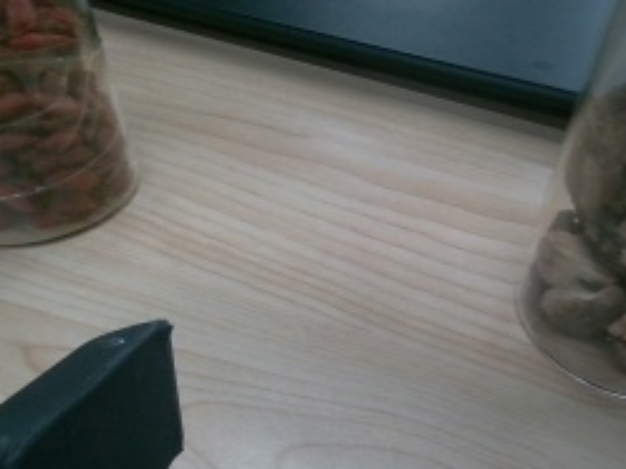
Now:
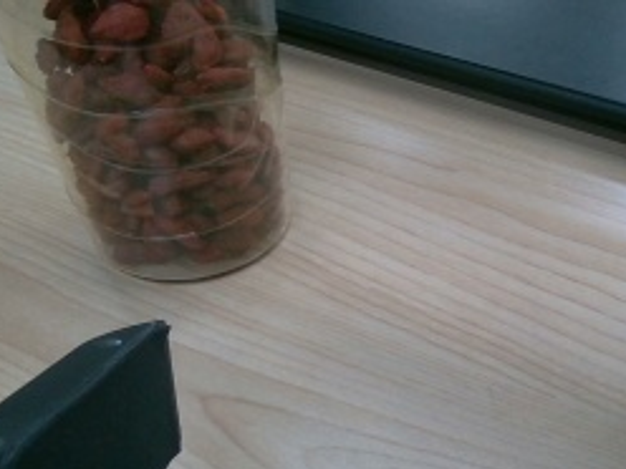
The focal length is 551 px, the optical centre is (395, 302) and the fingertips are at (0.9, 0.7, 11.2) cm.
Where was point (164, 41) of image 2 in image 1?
out of view
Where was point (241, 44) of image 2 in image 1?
[59, 12]
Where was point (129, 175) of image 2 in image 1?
out of view
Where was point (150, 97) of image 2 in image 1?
out of view
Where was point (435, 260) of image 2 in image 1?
[275, 217]
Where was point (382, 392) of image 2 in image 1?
[203, 334]
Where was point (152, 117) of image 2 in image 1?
out of view
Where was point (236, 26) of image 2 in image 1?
out of view
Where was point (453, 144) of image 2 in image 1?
[310, 113]
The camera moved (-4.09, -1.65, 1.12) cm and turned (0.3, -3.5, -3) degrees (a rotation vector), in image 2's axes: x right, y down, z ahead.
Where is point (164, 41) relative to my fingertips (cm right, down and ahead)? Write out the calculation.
Same point in image 1: out of view, so can't triangulate
Depth: about 12.3 cm
Right of the camera = (x - centre x) * depth / focal length = (164 - 395) * 12.3 / 551 = -5.2 cm
Down from the camera = (y - centre y) * depth / focal length = (41 - 302) * 12.3 / 551 = -5.8 cm
Offset = (right, down, depth) - fingertips = (-5.2, -5.8, 12.3) - (0.9, 0.7, 11.2) = (-6.1, -6.5, 1.1) cm
Between the fingers? no
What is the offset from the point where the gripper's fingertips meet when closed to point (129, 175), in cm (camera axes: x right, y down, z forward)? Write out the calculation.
Same point in image 1: out of view, so can't triangulate
Depth: about 14.2 cm
Right of the camera = (x - centre x) * depth / focal length = (129 - 395) * 14.2 / 551 = -6.9 cm
Down from the camera = (y - centre y) * depth / focal length = (175 - 302) * 14.2 / 551 = -3.3 cm
Offset = (right, down, depth) - fingertips = (-6.9, -3.3, 14.2) - (0.9, 0.7, 11.2) = (-7.8, -4.0, 3.0) cm
Between the fingers? no
